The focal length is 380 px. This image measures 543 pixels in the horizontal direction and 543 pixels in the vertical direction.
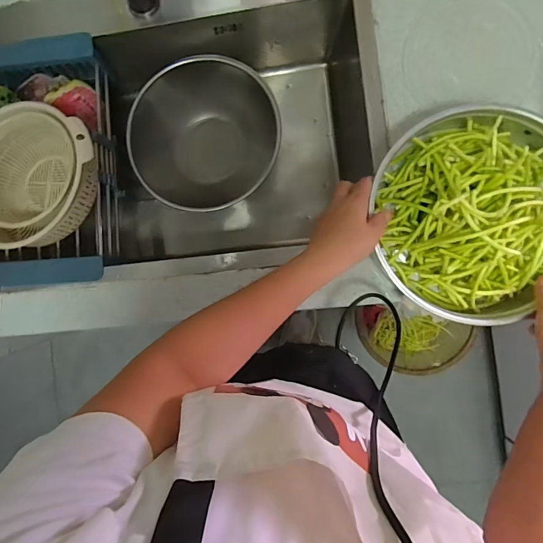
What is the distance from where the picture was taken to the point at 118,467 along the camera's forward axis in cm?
22.4

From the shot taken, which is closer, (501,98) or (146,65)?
(501,98)

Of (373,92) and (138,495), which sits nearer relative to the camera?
(138,495)

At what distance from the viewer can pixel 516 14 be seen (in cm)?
54.6

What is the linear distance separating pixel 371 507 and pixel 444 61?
0.546 m

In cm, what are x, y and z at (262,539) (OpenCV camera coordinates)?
(-0.7, 14.2, 21.6)

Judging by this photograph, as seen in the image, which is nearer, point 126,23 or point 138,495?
point 138,495

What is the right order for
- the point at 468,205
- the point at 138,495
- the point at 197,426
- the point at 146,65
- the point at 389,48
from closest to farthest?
the point at 138,495
the point at 197,426
the point at 468,205
the point at 389,48
the point at 146,65

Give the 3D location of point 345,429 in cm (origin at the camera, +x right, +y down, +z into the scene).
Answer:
(5.7, 12.7, 33.4)

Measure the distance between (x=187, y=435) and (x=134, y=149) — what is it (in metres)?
0.533

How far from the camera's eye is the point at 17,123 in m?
0.490

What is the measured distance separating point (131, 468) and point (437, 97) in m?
0.563

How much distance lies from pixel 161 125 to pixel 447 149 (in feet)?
1.495

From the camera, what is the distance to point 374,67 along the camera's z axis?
0.537 meters

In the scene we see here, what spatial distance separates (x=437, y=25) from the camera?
0.538 meters

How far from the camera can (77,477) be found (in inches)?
7.98

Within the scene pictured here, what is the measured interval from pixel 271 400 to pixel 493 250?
34.1cm

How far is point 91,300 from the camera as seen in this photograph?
1.832ft

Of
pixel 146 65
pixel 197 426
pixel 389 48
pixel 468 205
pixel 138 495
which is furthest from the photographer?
pixel 146 65

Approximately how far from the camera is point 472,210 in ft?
1.533

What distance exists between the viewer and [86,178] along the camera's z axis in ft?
1.642

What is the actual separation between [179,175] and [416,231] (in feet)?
1.426

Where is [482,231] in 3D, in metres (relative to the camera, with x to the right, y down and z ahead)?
(0.233, -0.049, 0.462)
